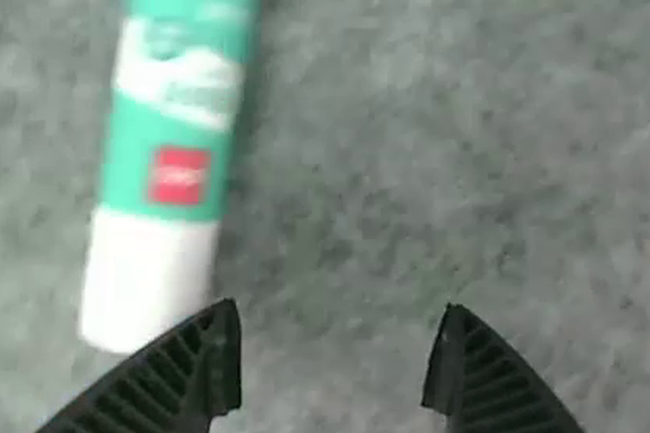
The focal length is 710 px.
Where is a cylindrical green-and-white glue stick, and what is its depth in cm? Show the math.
Location: (178, 90)
Edges: (112, 80), (241, 102)
Size in the image = sqrt((241 - 112)^2 + (102 - 80)^2) = 131 px
Real size ≈ 2.2 cm
Distance = focal length * real size / size in the image = 710 * 2.2 / 131 = 11.9 cm
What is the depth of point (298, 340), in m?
0.136
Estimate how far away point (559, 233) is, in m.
0.137
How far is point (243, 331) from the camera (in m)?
0.135
